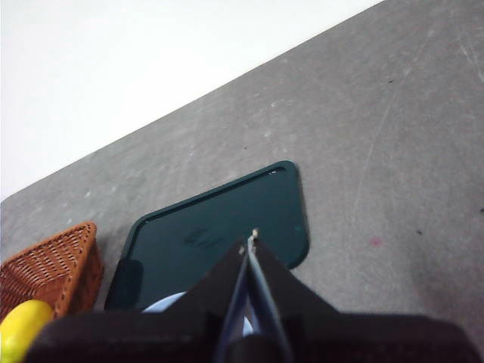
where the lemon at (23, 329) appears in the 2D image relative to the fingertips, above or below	below
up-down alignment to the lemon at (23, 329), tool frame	22 centimeters down
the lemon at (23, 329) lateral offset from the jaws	25 centimeters left
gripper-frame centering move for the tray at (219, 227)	4 centimeters left, 13 centimeters down
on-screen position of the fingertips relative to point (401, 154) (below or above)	below
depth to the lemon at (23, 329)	38 centimeters
